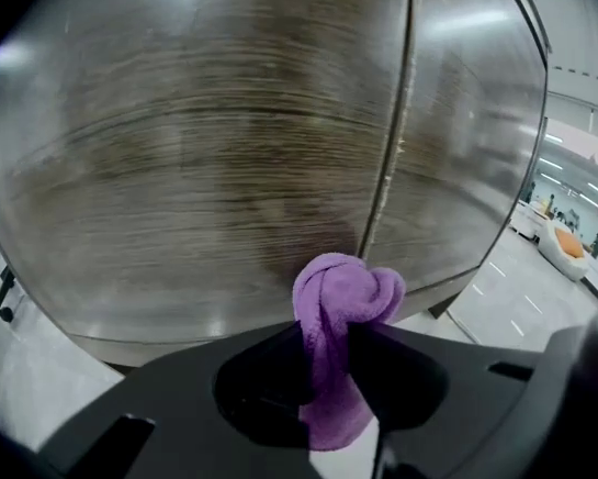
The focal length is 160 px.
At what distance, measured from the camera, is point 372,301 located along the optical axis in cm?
8.4

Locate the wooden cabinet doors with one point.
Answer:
(243,147)

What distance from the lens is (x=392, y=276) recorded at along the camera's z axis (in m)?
0.090

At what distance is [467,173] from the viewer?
0.350 feet

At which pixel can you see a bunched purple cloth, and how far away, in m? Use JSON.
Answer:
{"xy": [343, 299], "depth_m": 0.087}

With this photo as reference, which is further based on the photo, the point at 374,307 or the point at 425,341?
the point at 374,307

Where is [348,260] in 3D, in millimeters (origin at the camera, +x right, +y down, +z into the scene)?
(30, 13, 99)

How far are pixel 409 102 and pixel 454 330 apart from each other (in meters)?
0.607

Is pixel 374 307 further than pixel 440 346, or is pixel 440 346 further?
pixel 374 307

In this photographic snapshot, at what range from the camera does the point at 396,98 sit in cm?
7.1

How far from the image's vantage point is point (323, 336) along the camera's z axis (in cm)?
8.2

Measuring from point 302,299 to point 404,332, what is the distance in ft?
0.190

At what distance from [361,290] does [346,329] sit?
0.023 metres

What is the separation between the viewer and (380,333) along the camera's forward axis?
6.6cm

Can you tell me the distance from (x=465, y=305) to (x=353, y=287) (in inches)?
25.41

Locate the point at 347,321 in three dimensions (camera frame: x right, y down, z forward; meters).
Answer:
(0.025, 0.044, 0.081)

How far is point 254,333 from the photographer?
7.5cm

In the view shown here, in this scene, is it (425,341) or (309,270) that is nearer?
(425,341)

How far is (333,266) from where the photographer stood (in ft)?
0.324
